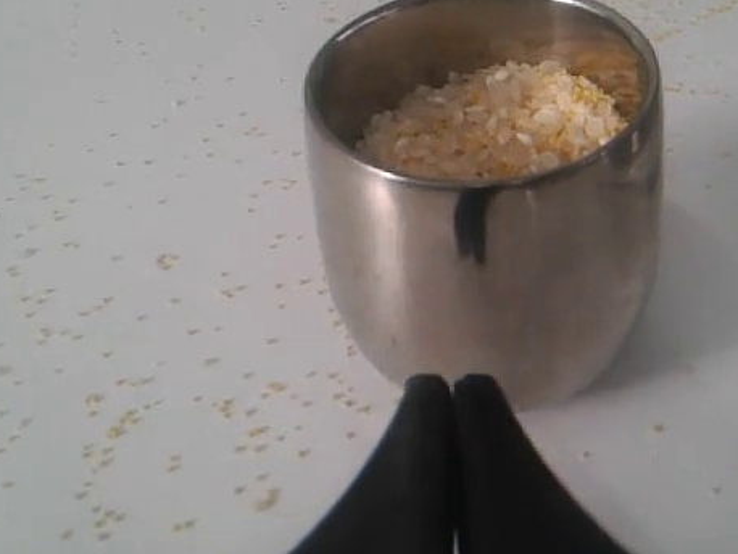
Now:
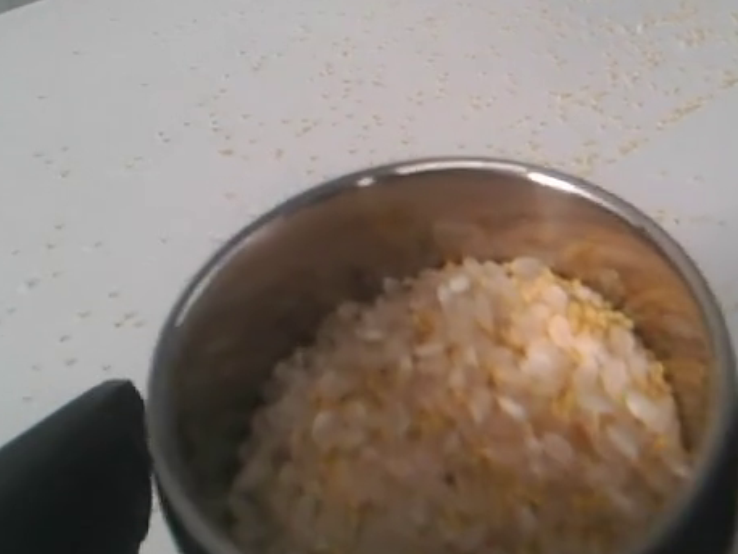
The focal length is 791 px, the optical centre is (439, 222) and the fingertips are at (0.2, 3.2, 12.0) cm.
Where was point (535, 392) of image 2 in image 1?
[541, 132]
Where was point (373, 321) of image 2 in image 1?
[439, 93]
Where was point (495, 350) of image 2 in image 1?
[519, 110]
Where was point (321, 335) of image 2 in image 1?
[403, 103]
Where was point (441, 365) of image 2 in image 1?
[482, 117]
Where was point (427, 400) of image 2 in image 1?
[471, 135]
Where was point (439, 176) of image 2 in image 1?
out of view
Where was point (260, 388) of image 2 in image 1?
[361, 129]
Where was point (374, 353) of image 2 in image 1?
[439, 110]
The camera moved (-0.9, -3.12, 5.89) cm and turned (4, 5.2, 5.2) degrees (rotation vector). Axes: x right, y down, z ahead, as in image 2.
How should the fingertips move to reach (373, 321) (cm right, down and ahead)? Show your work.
Same point in image 1: (439, 93)
Lens distortion: small
With the camera's turn undone = (439, 93) rotated by (-4, -5.2, -5.2) degrees = (358, 152)
Disparity in y = 152 − 321 = -169 px
Pixels from centre = 152 − 222 = -70 px
Depth = (focal length × move down − pixels from centre × move ahead) ÷ disparity = (791 × (-3.12) − (-70) × 5.89) ÷ (-169) = (-2467.92 − (-412.3)) ÷ (-169) = -2055.62 ÷ (-169) = 12.2 cm
Right of the camera = (x − centre x) × depth ÷ focal length = (373 − 439) × 12.2 ÷ 791 = -1.0 cm
Down from the camera = (y − centre y) × depth ÷ focal length = (321 − 222) × 12.2 ÷ 791 = 1.5 cm
From the fingertips = (right, down, depth) − fingertips = (-1.0, 1.5, 12.2) − (0.2, 3.2, 12.0) = (-1.2, -1.7, 0.2) cm
Is that point where the fingertips would close? maybe
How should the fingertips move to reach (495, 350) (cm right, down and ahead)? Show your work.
Same point in image 1: (519, 110)
Lens distortion: small
With the camera's turn undone = (519, 110) rotated by (-4, -5.2, -5.2) degrees = (439, 163)
Disparity in y = 163 − 350 = -187 px
Pixels from centre = 163 − 222 = -59 px
Depth = (focal length × move down − pixels from centre × move ahead) ÷ disparity = (791 × (-3.12) − (-59) × 5.89) ÷ (-187) = (-2467.92 − (-347.51)) ÷ (-187) = -2120.41 ÷ (-187) = 11.3 cm
Right of the camera = (x − centre x) × depth ÷ focal length = (495 − 439) × 11.3 ÷ 791 = 0.8 cm
Down from the camera = (y − centre y) × depth ÷ focal length = (350 − 222) × 11.3 ÷ 791 = 1.8 cm
From the fingertips = (right, down, depth) − fingertips = (0.8, 1.8, 11.3) − (0.2, 3.2, 12.0) = (0.6, -1.4, -0.7) cm
Is that point where the fingertips would close? maybe
